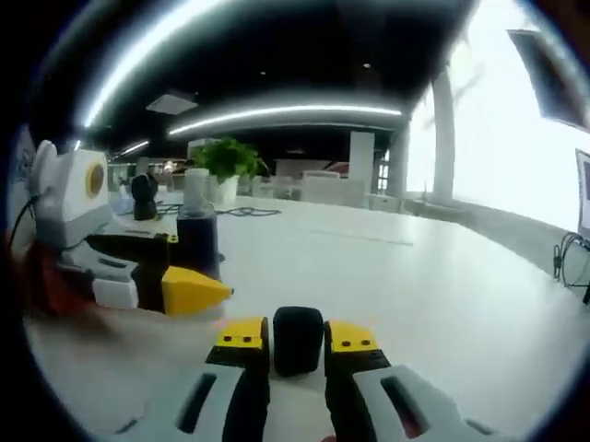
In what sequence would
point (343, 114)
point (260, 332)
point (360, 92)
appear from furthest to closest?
point (343, 114), point (360, 92), point (260, 332)

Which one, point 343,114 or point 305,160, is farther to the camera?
point 305,160

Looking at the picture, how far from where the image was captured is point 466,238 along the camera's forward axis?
1.694ft

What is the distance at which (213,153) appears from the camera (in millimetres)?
722

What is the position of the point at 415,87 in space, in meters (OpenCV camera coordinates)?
(1.872, -2.366, 2.244)

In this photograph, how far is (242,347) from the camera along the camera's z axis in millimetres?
68

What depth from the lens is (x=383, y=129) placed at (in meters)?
4.353

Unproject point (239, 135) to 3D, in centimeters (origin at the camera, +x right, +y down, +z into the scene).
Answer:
(-181.0, -254.5, 479.6)

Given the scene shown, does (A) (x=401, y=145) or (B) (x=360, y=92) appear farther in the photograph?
(A) (x=401, y=145)

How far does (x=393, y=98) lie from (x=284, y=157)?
312.4 centimetres

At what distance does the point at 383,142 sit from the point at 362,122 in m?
0.937

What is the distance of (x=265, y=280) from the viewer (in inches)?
8.72

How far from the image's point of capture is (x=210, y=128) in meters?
4.188

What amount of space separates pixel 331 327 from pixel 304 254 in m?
0.221

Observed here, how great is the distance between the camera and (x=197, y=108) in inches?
128.78

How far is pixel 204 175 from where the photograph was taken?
5.00 inches

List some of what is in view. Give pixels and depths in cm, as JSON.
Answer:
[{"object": "black cap", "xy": [298, 339], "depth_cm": 9.4}, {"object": "potted plant", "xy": [227, 160], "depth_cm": 74.9}]
